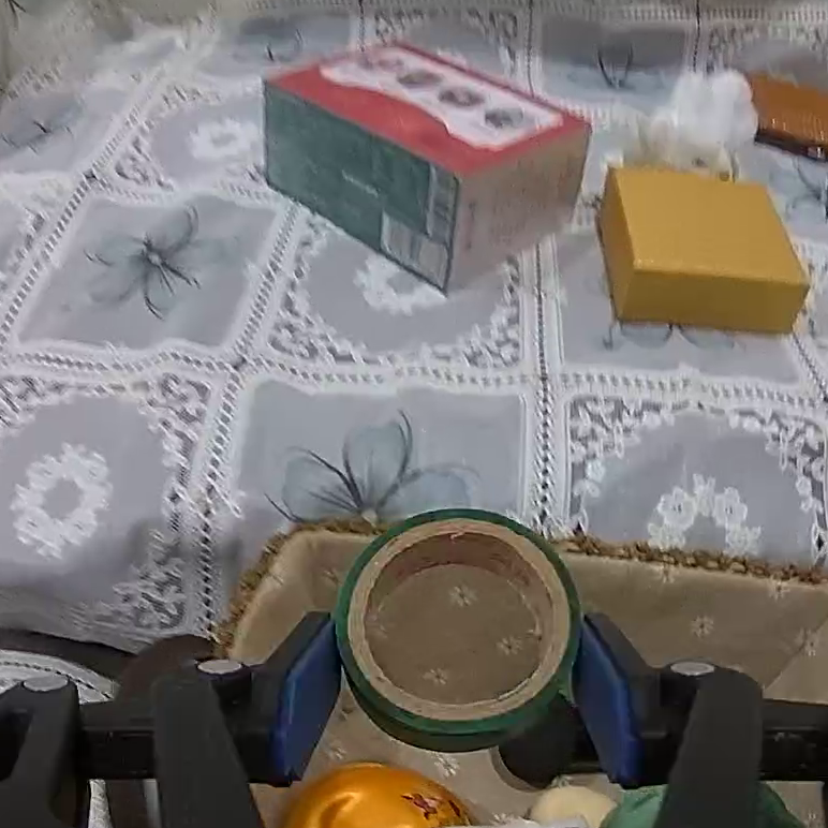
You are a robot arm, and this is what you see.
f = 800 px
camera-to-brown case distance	48.9 cm
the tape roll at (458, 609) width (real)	4.5 cm
